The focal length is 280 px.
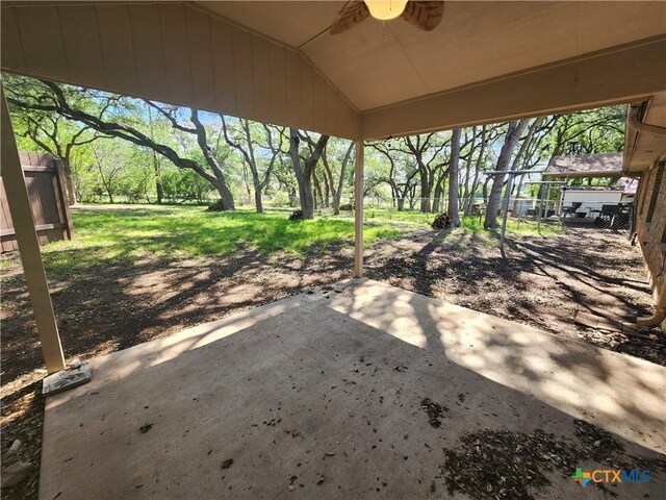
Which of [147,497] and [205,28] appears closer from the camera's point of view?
[147,497]

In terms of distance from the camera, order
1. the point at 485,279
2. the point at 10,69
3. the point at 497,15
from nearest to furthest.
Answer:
the point at 10,69
the point at 497,15
the point at 485,279

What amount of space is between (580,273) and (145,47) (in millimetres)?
7011

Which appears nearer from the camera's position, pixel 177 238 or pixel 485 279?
pixel 485 279

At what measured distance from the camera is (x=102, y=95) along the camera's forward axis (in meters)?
13.6

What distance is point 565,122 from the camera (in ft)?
55.7

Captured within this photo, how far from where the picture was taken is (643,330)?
9.72ft

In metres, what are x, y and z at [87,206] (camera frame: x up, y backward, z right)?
(2.70, -17.70, -15.31)

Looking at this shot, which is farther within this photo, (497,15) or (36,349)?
(36,349)

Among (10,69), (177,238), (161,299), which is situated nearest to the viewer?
(10,69)

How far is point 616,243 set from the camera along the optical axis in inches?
319

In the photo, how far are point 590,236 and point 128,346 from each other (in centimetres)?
1225

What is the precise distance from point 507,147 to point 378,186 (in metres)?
28.9

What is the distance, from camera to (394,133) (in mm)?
3646

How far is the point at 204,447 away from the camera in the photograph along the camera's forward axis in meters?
1.60

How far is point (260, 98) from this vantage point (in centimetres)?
279

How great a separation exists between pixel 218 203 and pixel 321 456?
18.1 m

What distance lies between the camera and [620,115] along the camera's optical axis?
14.4 meters

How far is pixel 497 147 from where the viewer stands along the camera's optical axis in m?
26.4

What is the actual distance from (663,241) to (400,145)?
21.8m

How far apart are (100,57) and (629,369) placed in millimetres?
4558

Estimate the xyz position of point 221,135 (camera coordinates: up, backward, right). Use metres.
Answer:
(9.54, -23.73, -9.37)

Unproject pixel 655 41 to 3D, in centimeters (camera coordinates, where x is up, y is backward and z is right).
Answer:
(142, -193, 220)
